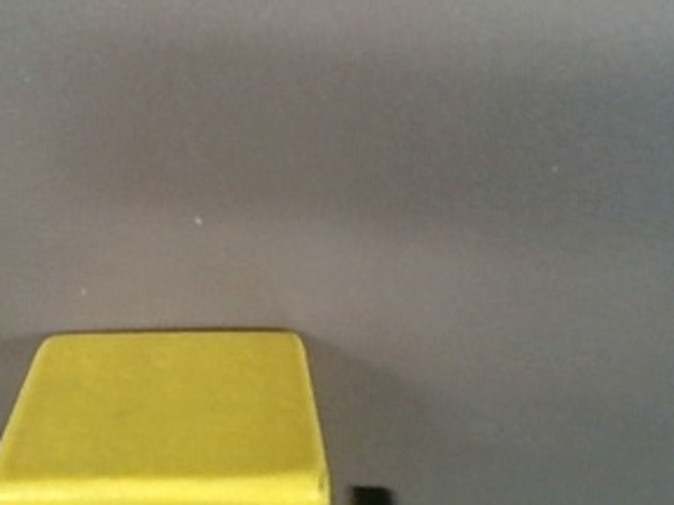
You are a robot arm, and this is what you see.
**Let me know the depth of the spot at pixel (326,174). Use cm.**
16.3 cm

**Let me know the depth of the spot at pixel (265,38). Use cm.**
15.3 cm

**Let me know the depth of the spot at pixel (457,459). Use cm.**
18.7 cm

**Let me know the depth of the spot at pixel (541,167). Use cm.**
16.7 cm

